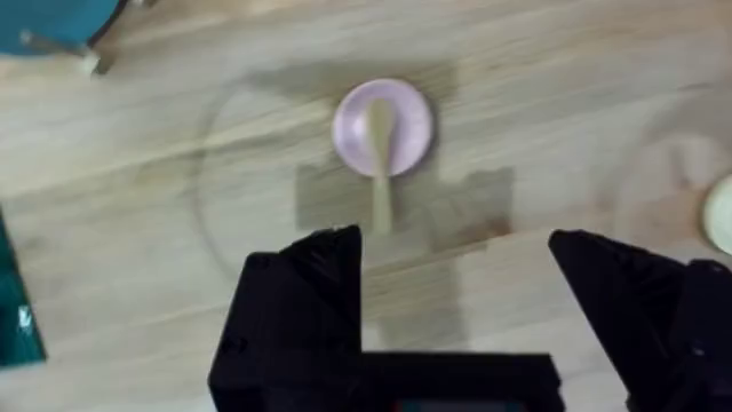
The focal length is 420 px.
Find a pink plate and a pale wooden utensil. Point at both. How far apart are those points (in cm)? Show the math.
Pink plate: pixel (410, 137), depth ≈ 34.9 cm
Pale wooden utensil: pixel (380, 112), depth ≈ 34.4 cm
Difference across the image ≈ 3.2 cm
Depth difference = 34.9 - 34.4 = 0.5 cm
Straight-line distance = √(difference across the image² + depth difference²) = √(3.2² + 0.5²) = 3.2 cm
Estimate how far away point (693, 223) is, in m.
0.379
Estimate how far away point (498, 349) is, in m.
0.395
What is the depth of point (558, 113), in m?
0.357
